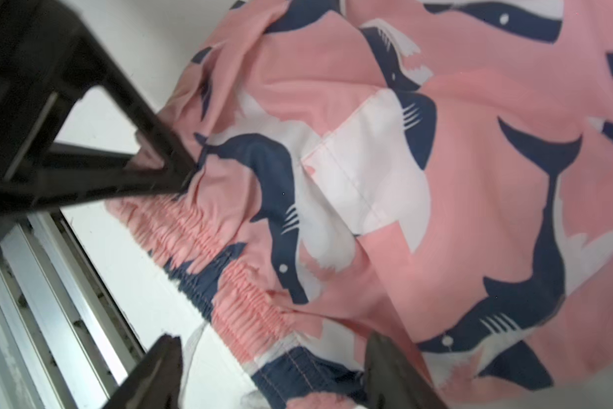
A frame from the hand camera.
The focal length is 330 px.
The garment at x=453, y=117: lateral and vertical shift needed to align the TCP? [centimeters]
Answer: 8.1 centimetres right, then 4.1 centimetres up
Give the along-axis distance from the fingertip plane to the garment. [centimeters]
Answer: 7.5 centimetres
